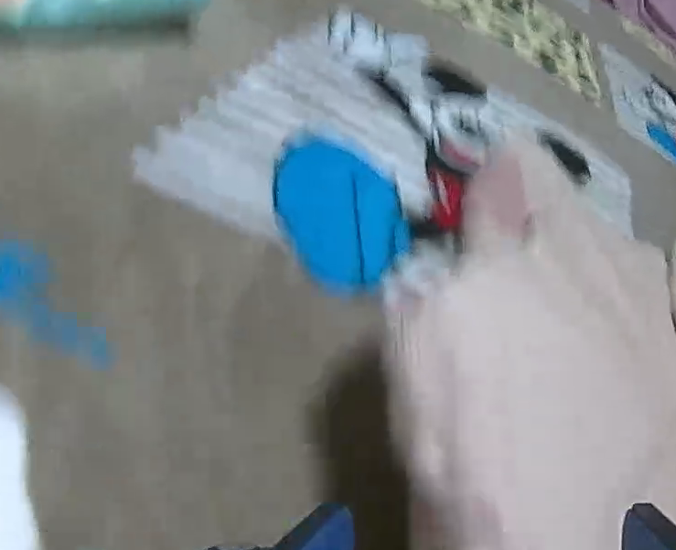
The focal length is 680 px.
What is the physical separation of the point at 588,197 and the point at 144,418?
39.7cm

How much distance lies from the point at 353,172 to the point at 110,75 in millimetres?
151

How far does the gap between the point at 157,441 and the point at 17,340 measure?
6.3 cm

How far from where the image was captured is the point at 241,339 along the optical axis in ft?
0.877

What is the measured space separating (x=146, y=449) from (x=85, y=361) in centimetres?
4.0

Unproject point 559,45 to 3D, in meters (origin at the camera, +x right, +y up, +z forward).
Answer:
(0.268, 0.300, 0.805)

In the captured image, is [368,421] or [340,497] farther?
[368,421]

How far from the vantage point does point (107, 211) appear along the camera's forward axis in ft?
0.935

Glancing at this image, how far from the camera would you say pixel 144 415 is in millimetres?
226

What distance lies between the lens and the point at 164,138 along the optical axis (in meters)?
0.336

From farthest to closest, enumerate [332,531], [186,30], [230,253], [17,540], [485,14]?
[485,14]
[186,30]
[230,253]
[17,540]
[332,531]

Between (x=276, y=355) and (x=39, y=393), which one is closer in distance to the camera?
(x=39, y=393)

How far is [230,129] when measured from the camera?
36.5cm

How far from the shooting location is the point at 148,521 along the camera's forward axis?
0.655 feet

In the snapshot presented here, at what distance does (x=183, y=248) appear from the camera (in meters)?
0.290

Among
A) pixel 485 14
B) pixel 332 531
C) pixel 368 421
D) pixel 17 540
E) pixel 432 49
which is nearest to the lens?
pixel 332 531

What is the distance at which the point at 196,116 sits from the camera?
362 mm

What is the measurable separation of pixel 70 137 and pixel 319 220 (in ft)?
0.433

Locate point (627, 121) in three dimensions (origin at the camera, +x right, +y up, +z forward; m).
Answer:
(0.316, 0.181, 0.707)

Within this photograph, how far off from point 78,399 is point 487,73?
50.1 cm

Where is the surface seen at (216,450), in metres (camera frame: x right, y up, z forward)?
(-0.043, -0.059, 0.228)

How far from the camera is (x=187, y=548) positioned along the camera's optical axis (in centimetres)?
19.8

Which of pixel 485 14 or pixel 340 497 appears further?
pixel 485 14
